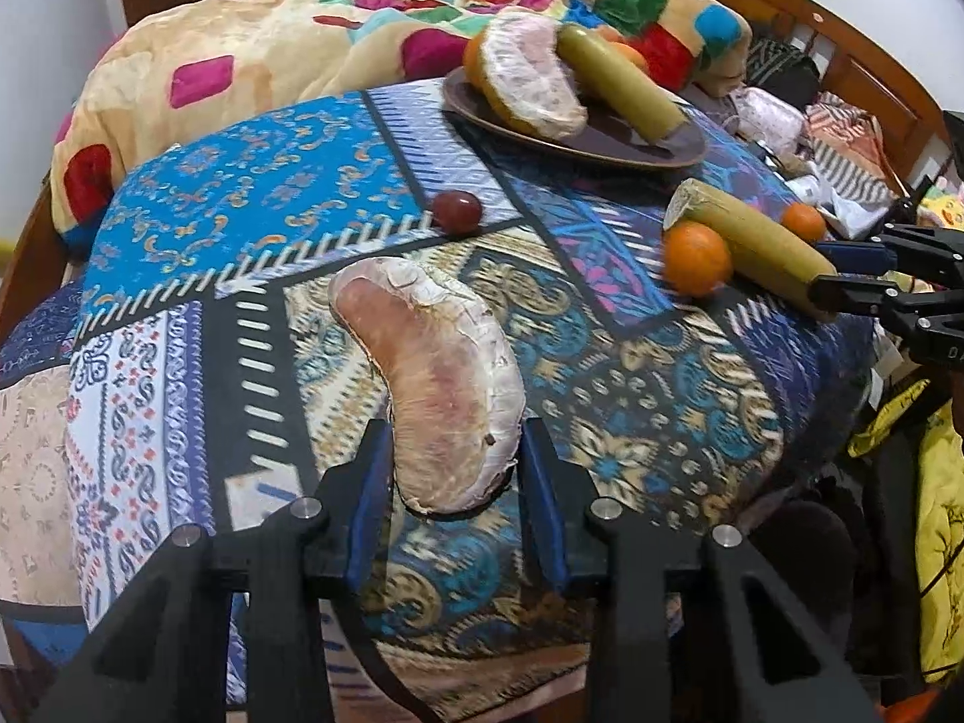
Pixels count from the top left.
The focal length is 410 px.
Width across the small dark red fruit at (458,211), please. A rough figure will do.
23 mm.
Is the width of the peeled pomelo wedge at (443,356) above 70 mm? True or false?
False.
